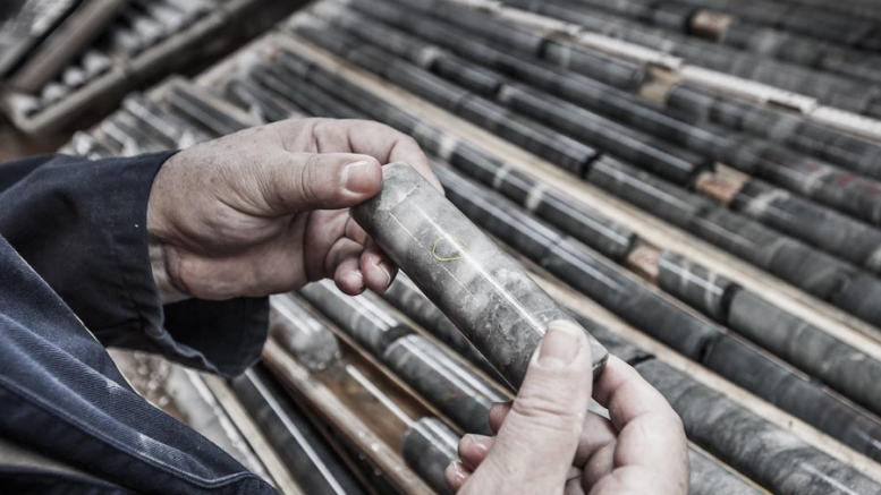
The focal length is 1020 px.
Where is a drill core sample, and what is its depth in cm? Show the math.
Position in the image: (463, 271)
Endpoints: (381, 191), (596, 375)
Size in pixels = √((596 − 381)² + (375 − 191)²) = 283 px
True size ≈ 12.5 cm
Distance from the camera = focal length × true size / size in pixels = 1020 × 12.5 / 283 = 45.1 cm
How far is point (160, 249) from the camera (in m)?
0.542
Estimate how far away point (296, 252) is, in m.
0.558
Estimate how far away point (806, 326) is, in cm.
55.6
